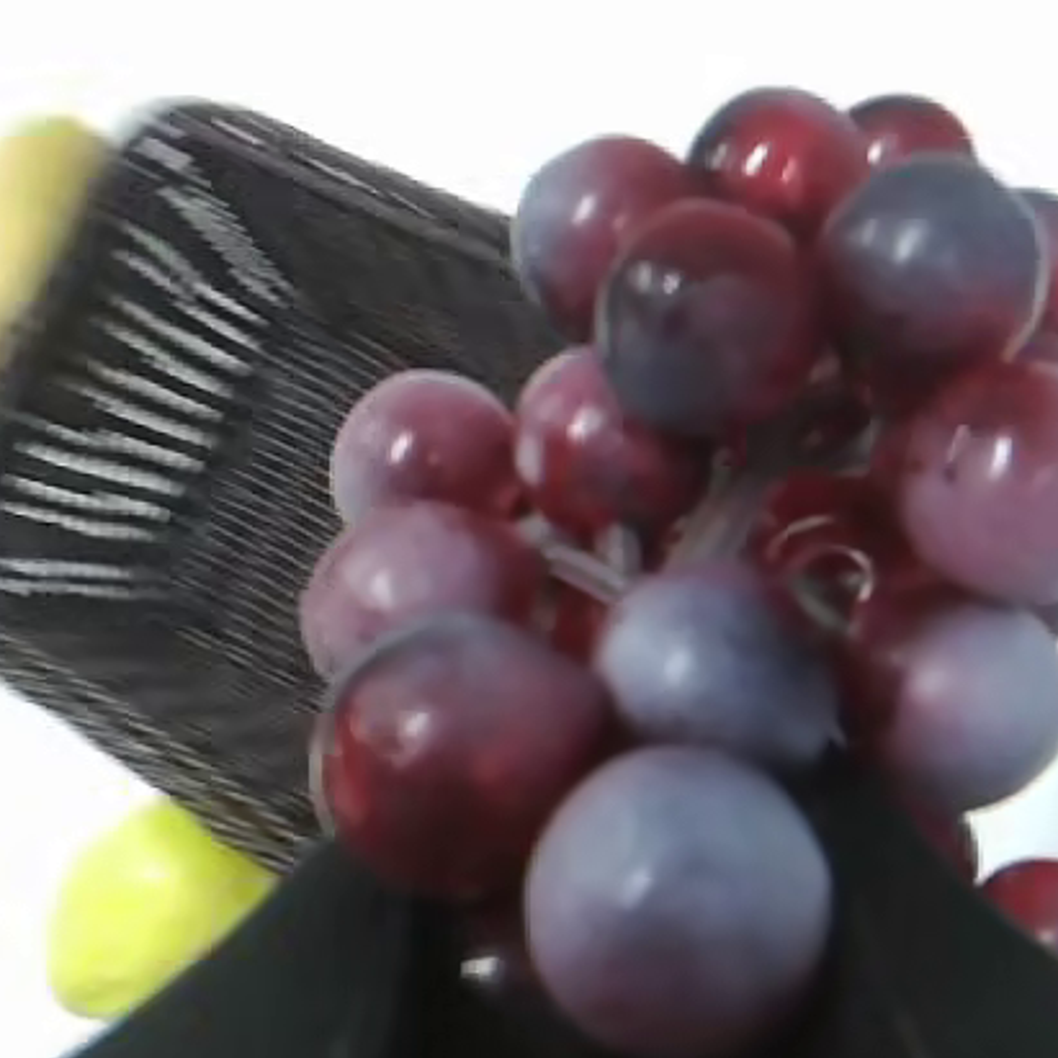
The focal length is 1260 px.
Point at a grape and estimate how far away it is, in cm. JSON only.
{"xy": [678, 884], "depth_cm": 7.6}
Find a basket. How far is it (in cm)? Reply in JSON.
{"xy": [248, 274], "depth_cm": 45.5}
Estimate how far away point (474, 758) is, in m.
0.083
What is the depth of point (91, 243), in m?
0.406
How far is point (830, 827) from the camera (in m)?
0.093
